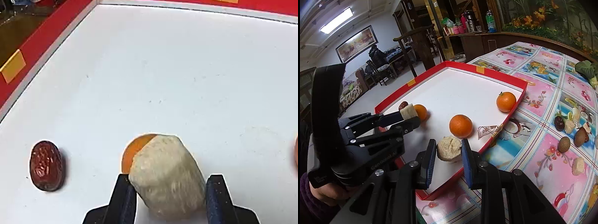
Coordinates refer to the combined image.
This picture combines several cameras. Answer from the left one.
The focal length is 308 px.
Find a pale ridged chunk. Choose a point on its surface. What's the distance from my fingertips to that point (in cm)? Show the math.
Where the fingertips would meet: pixel (170, 184), depth ≈ 13.1 cm
Pale ridged chunk: pixel (168, 182), depth ≈ 10.8 cm
Ahead = object depth - fingertip depth = 10.8 - 13.1 = -2.3 cm
Right of the fingertips ≈ -0.1 cm
Down from the fingertips ≈ -0.6 cm
Distance = √(ahead² + right² + down²) = √((-2.3)² + (-0.1)² + (-0.6)²) = 2.4 cm
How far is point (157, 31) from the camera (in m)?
0.256
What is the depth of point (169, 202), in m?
0.109
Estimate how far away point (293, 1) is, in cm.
24.6
